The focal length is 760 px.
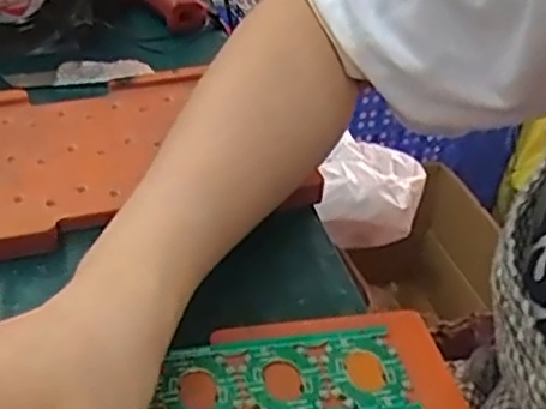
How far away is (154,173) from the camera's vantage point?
0.331 metres

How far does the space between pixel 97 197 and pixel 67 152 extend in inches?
1.74

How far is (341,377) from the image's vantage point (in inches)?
12.32

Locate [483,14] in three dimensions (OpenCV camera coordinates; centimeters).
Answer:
(8.4, -7.7, 31.4)

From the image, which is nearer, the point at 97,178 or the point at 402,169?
the point at 97,178

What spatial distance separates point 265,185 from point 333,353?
8.0 cm

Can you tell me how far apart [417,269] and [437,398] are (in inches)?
42.67

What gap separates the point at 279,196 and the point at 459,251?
95.8cm

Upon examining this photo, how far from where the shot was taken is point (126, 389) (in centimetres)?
25.5

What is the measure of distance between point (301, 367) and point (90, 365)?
100 millimetres

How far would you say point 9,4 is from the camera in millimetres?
500

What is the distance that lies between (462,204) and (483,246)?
73 mm

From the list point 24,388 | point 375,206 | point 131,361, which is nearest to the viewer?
point 24,388

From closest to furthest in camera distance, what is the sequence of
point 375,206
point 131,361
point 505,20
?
point 131,361
point 505,20
point 375,206

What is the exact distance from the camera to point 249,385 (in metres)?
0.306

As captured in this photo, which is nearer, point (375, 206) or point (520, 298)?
point (520, 298)

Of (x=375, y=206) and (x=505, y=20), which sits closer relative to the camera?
(x=505, y=20)

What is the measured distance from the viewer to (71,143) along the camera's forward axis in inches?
17.00

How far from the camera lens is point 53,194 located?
0.395 m

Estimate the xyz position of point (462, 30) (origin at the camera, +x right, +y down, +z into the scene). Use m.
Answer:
(0.078, -0.073, 0.324)

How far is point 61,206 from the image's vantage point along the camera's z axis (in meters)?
0.389

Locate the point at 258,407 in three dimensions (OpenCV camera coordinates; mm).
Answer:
(-6, 78, 298)

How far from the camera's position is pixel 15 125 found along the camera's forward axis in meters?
0.440
